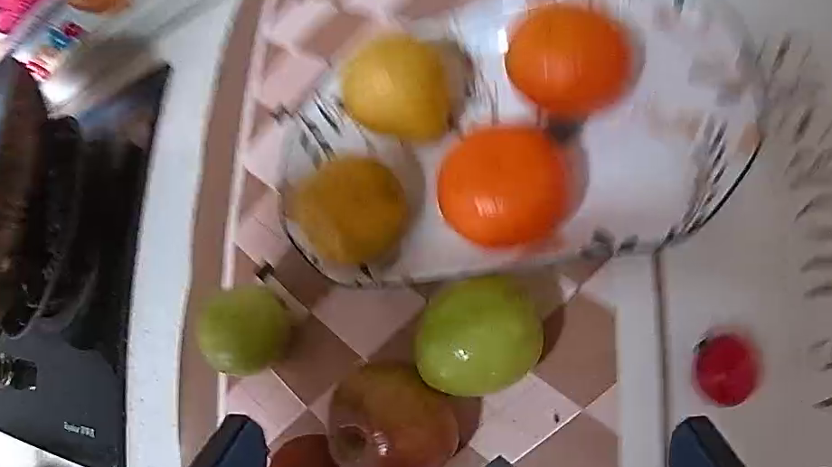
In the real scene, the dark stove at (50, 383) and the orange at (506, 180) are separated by 55.8 cm, point to point.
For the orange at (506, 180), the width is 6.0 cm.
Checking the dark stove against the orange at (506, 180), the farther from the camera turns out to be the dark stove.
